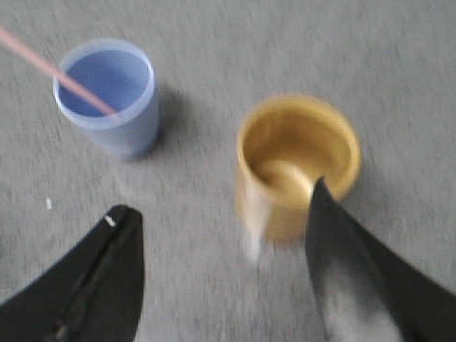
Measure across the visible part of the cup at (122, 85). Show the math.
Physical size ≈ 7.7 cm
Endpoints: (82, 130), (148, 57)
Size in pixels = √((148 − 82)² + (130 − 57)²) = 98 px
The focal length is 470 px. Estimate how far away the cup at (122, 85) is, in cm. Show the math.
Distance from the camera = focal length × physical size ÷ size in pixels = 470 × 7.7 ÷ 98 = 36.9 cm
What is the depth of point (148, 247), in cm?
41.3
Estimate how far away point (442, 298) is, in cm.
7.1
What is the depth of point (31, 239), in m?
0.419
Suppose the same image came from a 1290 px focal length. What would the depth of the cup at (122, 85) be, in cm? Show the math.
Distance from the camera = focal length × physical size ÷ size in pixels = 1290 × 7.7 ÷ 98 = 101.4 cm
